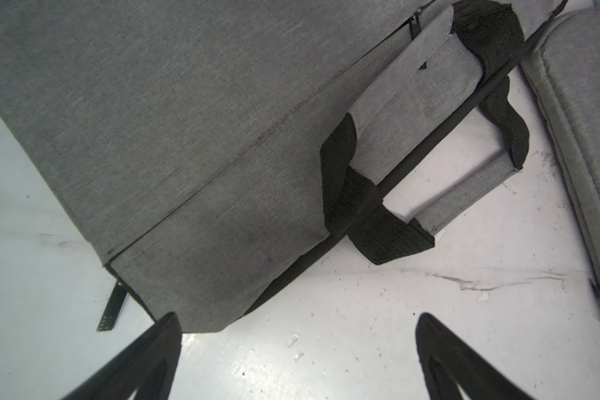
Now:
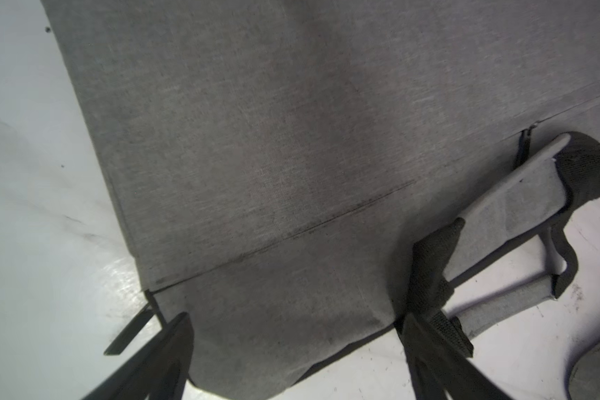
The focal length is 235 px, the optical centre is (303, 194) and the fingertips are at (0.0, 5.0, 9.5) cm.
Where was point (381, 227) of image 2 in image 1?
[289, 151]
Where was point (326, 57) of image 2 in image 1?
[191, 27]
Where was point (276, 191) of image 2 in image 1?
[184, 151]
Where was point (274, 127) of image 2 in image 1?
[168, 101]
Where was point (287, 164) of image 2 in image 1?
[187, 126]
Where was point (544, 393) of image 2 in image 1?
[541, 267]
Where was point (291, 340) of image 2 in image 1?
[233, 268]
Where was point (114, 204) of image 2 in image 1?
[63, 206]
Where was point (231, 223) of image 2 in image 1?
[156, 189]
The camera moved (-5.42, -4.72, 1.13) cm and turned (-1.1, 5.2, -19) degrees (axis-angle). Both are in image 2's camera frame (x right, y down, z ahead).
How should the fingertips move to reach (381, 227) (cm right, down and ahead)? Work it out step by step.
In image 1: (289, 151)
Lens distortion: small
With the camera's turn undone = (289, 151) rotated by (1.1, -5.2, 19) degrees = (283, 140)
Parallax in x = 283 - 381 = -98 px
Pixels from centre = 283 - 303 = -20 px
Depth = (focal length * move right - pixels from centre * move ahead) / parallax = (235 * (-5.42) - (-20) * 1.13) / (-98) = (-1273.7 - (-22.6)) / (-98) = -1251.1 / (-98) = 12.8 cm
Right of the camera = (x - centre x) * depth / focal length = (381 - 303) * 12.8 / 235 = 4.2 cm
Down from the camera = (y - centre y) * depth / focal length = (227 - 194) * 12.8 / 235 = 1.8 cm
Offset = (right, down, depth) - fingertips = (4.2, 1.8, 12.8) - (0.0, 5.0, 9.5) = (4.2, -3.2, 3.3) cm
Between the fingers? no
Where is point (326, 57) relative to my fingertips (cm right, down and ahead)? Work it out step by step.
In image 1: (191, 27)
Lens distortion: small
With the camera's turn undone = (191, 27) rotated by (1.1, -5.2, 19) degrees = (228, -19)
Parallax in x = 228 - 326 = -98 px
Pixels from centre = 228 - 303 = -75 px
Depth = (focal length * move right - pixels from centre * move ahead) / parallax = (235 * (-5.42) - (-75) * 1.13) / (-98) = (-1273.7 - (-84.75)) / (-98) = -1188.95 / (-98) = 12.1 cm
Right of the camera ≈ 1.2 cm
Down from the camera ≈ -6.6 cm
Offset = (right, down, depth) - fingertips = (1.2, -6.6, 12.1) - (0.0, 5.0, 9.5) = (1.2, -11.6, 2.6) cm
Between the fingers? no
